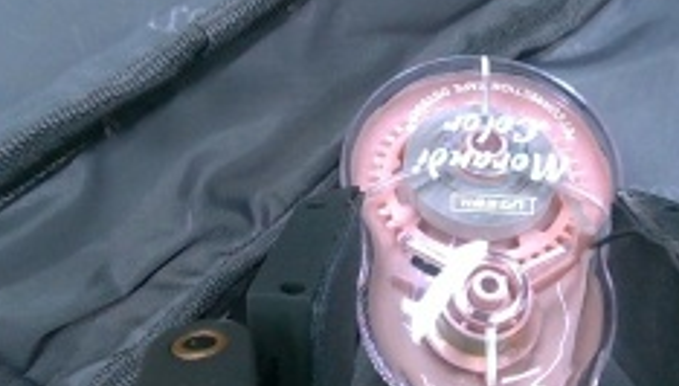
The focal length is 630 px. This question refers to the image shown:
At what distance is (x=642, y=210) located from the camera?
87 mm

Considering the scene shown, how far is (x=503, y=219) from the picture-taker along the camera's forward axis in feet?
0.306

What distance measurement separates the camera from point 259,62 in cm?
12.9

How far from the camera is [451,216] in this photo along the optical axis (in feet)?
0.309

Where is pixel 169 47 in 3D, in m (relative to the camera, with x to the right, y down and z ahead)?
(-0.029, -0.026, 0.118)

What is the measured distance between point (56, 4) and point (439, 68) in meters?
0.081

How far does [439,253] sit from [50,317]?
7.3 cm

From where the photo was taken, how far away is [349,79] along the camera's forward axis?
0.467 feet

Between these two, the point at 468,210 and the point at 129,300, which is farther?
the point at 129,300

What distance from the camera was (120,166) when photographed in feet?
0.400

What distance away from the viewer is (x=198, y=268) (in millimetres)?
134

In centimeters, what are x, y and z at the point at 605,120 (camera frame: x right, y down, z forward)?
(6.3, -1.7, 14.2)

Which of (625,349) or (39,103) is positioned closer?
(625,349)

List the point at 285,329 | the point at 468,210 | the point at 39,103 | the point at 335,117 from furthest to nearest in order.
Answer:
the point at 335,117, the point at 39,103, the point at 468,210, the point at 285,329

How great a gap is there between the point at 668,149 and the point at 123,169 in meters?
0.115

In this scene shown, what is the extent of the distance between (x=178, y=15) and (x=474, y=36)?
0.227ft

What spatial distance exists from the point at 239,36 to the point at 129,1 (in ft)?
0.084

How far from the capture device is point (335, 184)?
143mm

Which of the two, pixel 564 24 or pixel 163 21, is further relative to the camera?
pixel 564 24

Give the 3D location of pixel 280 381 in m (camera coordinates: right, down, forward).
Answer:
(-0.007, 0.022, 0.074)

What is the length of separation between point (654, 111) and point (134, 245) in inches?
4.63

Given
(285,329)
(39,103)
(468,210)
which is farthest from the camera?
(39,103)

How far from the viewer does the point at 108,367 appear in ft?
0.417
